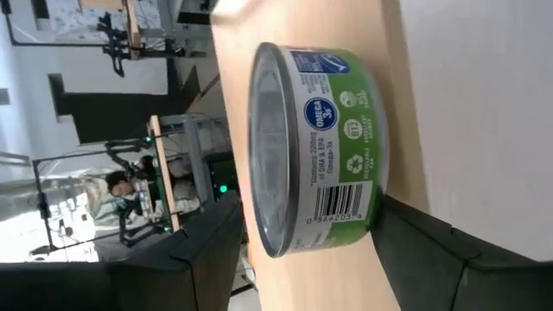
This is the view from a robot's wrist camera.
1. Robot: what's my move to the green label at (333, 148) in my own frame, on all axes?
Right by 7 mm, up by 28 mm, back by 12 mm.
